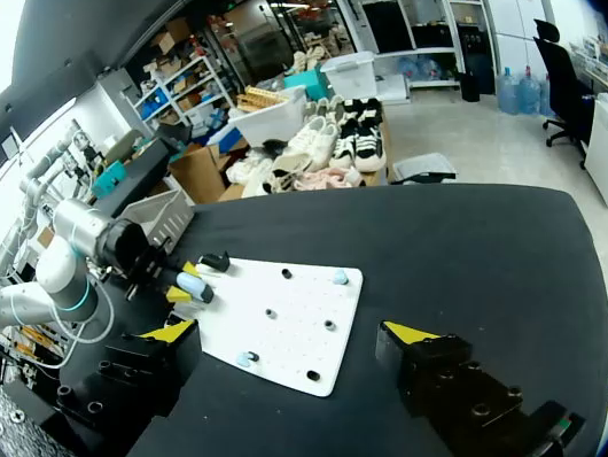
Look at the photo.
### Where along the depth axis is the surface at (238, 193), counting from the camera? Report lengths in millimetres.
1047 mm.

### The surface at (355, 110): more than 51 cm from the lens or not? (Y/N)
Y.

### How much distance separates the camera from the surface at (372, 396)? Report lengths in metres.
0.193 m.

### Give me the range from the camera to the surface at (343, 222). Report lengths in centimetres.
37.1 cm.

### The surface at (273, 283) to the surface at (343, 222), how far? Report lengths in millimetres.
141 mm.

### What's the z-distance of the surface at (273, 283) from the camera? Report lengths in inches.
12.9 in.

